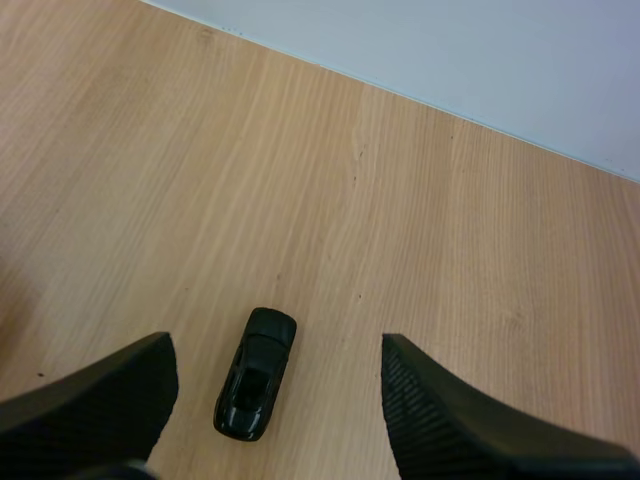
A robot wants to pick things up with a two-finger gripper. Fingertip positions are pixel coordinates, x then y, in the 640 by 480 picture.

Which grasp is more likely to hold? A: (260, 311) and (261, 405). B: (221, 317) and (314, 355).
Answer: B

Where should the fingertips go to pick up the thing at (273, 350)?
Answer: [[212, 356], [299, 385]]

